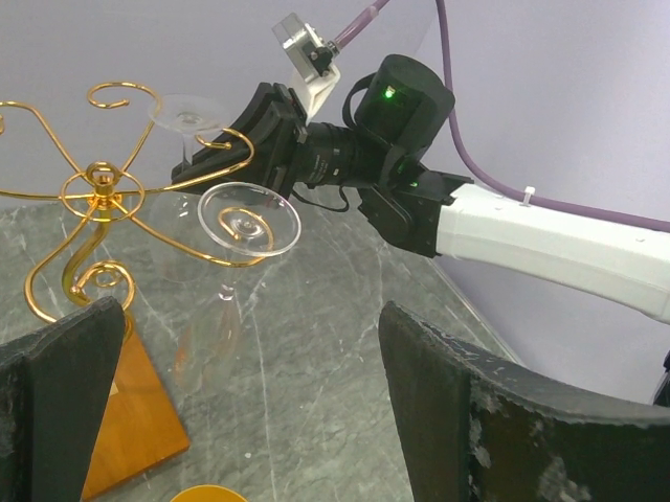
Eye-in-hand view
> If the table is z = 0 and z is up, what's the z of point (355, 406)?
Its height is 0.0 cm.
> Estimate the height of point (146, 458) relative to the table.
Its height is 2.1 cm.
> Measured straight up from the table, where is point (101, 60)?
Its height is 23.4 cm.
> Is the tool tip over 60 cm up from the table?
No
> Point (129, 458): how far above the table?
It's 2.1 cm up.
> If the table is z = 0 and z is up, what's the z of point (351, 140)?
Its height is 33.9 cm.
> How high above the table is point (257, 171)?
It's 30.8 cm up.
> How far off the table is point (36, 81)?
It's 20.5 cm up.
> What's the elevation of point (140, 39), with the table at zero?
Its height is 26.4 cm.
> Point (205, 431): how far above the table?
It's 0.0 cm up.
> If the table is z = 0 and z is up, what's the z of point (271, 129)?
It's 35.1 cm up.
